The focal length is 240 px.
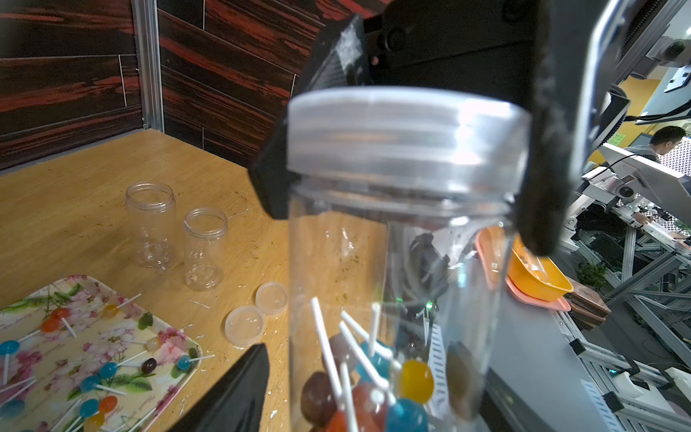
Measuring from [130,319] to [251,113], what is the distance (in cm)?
50.5

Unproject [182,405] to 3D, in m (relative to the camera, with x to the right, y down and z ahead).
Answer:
(-0.196, 0.199, 0.275)

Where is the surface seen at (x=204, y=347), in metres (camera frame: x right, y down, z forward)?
(-0.202, 0.162, 0.326)

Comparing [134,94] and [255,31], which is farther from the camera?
[134,94]

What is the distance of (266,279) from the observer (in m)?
0.439

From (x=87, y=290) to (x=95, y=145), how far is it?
0.370 meters

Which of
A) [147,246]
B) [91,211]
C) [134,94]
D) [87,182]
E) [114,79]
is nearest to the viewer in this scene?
[147,246]

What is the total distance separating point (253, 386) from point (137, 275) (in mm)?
401

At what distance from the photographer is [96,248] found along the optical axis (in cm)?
36.9

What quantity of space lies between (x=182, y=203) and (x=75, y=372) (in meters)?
0.304

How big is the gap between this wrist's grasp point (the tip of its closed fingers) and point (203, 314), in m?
0.351

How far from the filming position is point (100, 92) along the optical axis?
20.63 inches

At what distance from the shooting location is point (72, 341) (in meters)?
0.278

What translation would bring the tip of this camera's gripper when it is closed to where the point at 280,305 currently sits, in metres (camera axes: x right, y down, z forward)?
(-0.125, 0.087, 0.315)

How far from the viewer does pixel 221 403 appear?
0.067 m

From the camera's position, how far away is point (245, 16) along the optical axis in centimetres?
53.8

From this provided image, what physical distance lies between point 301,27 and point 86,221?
53.4 centimetres

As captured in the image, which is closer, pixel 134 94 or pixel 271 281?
pixel 271 281

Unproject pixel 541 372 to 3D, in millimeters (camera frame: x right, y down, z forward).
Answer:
(399, 306, 515)

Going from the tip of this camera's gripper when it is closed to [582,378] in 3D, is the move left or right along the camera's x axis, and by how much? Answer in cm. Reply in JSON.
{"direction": "right", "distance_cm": 51.7}

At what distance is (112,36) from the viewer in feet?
1.673

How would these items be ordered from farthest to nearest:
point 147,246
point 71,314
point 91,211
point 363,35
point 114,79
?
point 114,79
point 91,211
point 147,246
point 71,314
point 363,35

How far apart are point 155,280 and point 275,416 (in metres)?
0.257

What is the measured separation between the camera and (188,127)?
680 millimetres

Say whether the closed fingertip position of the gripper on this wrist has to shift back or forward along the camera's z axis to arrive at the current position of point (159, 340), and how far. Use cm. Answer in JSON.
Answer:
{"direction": "forward", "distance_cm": 21.4}

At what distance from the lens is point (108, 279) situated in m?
0.344

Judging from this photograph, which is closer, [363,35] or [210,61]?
[363,35]
